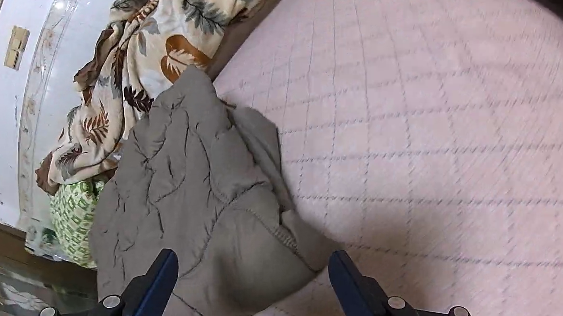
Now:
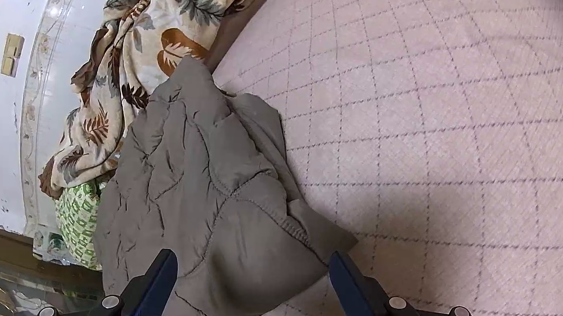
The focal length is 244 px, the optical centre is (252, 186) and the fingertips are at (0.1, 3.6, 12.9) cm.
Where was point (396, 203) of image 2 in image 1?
[379, 218]
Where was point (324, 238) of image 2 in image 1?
[312, 247]
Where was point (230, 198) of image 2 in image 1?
[228, 206]
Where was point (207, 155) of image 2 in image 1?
[209, 165]
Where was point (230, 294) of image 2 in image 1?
[226, 295]
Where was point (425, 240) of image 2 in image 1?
[404, 252]
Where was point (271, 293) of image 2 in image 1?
[262, 295]
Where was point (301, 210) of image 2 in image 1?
[292, 220]
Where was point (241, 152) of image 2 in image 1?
[239, 164]
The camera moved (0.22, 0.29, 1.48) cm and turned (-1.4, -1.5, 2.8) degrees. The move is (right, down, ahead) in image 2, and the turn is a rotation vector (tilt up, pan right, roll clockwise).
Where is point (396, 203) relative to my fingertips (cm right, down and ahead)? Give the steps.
In image 1: (379, 218)
Lens distortion: too large to triangulate
Depth by eye ≈ 13.2 cm
Right of the camera ≈ 8.9 cm
Down from the camera ≈ 1.1 cm
Offset = (right, down, depth) − fingertips = (8.9, 1.1, 13.2) − (0.1, 3.6, 12.9) = (8.8, -2.5, 0.3) cm
Between the fingers? no
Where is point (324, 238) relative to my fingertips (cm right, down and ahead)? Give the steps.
In image 1: (312, 247)
Lens distortion: small
Without the rotation = (312, 247) rotated by (1.4, 1.5, -2.8) degrees = (321, 238)
Shift in x = 321 − 324 = -3 px, too small to triangulate
Depth by eye ≈ 13.4 cm
Right of the camera ≈ 4.1 cm
Down from the camera ≈ 3.0 cm
Offset = (right, down, depth) − fingertips = (4.1, 3.0, 13.4) − (0.1, 3.6, 12.9) = (4.0, -0.6, 0.5) cm
Between the fingers? maybe
